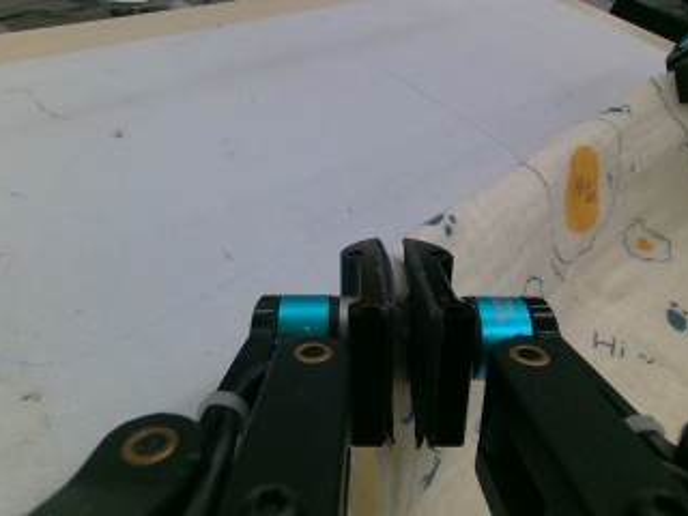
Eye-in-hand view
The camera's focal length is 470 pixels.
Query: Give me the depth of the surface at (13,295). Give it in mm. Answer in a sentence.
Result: The depth at the surface at (13,295) is 171 millimeters.
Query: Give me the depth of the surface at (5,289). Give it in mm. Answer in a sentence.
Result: The depth at the surface at (5,289) is 172 millimeters.
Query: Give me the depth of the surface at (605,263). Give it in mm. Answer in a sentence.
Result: The depth at the surface at (605,263) is 231 millimeters.
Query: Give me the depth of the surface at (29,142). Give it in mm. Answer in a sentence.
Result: The depth at the surface at (29,142) is 228 millimeters.
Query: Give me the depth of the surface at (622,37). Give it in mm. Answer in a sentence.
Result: The depth at the surface at (622,37) is 491 millimeters.
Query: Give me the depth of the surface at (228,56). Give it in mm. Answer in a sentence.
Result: The depth at the surface at (228,56) is 318 millimeters.
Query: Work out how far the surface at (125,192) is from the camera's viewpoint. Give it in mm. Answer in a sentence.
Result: The camera is separated from the surface at (125,192) by 216 millimeters.
